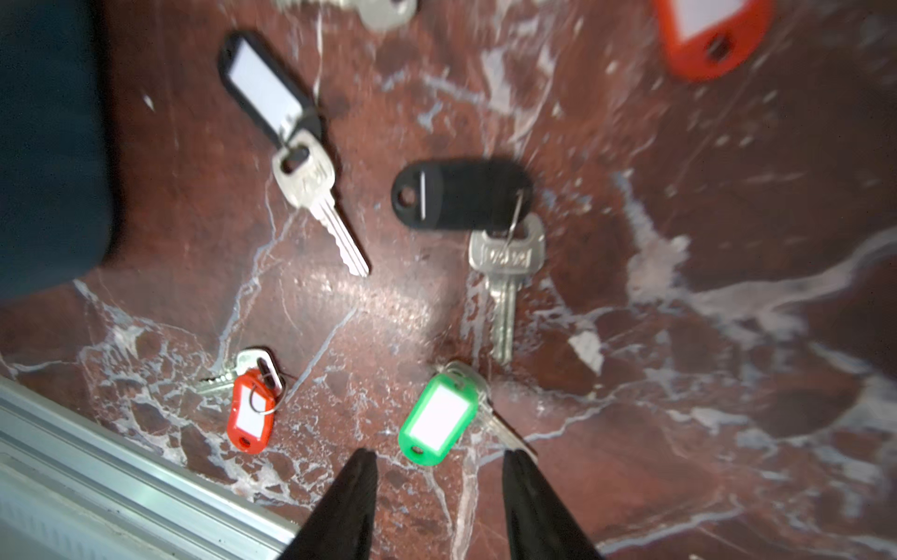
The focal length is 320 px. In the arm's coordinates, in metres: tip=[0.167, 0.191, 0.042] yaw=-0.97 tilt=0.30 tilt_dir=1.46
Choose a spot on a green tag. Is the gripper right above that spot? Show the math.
Green tag: pixel (444, 413)
Spot straight below the gripper: (454, 411)
Error right in the picture ≈ -0.003 m
Error up in the picture ≈ -0.001 m
Picture right, in the arm's axes = (cos(yaw), sin(yaw)) = (cos(-0.97), sin(-0.97)) = (0.565, -0.825)
Picture up, in the arm's axes = (-sin(yaw), cos(yaw)) = (0.825, 0.565)
Move = error right × picture right + error up × picture up = -0.003 × (0.565, -0.825) + (-0.001) × (0.825, 0.565) = (-0.003, 0.002) m
Target = tip + move = (0.167, 0.191) + (-0.003, 0.002) = (0.164, 0.193) m
Length of the move = √((-0.003)² + 0.002²) = 0.004 m
Lined up (within 0.02 m)? 0.004 < 0.02, so yes
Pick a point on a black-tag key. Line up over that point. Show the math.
Black-tag key: pixel (465, 193)
Spot straight below the gripper: (454, 411)
Error right in the picture ≈ 0.001 m
Error up in the picture ≈ 0.073 m
Picture right, in the arm's axes = (cos(yaw), sin(yaw)) = (cos(-0.97), sin(-0.97)) = (0.565, -0.825)
Picture up, in the arm's axes = (-sin(yaw), cos(yaw)) = (0.825, 0.565)
Move = error right × picture right + error up × picture up = 0.001 × (0.565, -0.825) + 0.073 × (0.825, 0.565) = (0.061, 0.040) m
Target = tip + move = (0.167, 0.191) + (0.061, 0.040) = (0.228, 0.231) m
Length of the move = √(0.061² + 0.040²) = 0.073 m
Lined up to begin with (within 0.02 m)? 0.073 ≥ 0.02, so no
